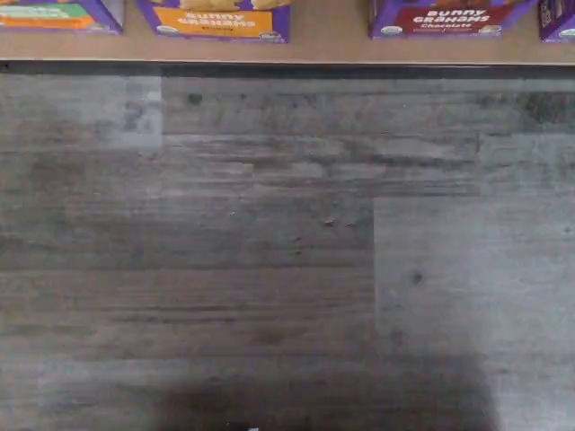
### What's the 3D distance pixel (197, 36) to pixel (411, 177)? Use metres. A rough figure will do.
0.29 m

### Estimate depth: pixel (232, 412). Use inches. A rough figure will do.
25 in

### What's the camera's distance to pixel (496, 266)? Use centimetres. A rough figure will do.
64 cm

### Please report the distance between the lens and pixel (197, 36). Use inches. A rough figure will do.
22 in

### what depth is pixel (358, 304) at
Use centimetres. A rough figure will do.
64 cm

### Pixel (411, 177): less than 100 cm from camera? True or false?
true

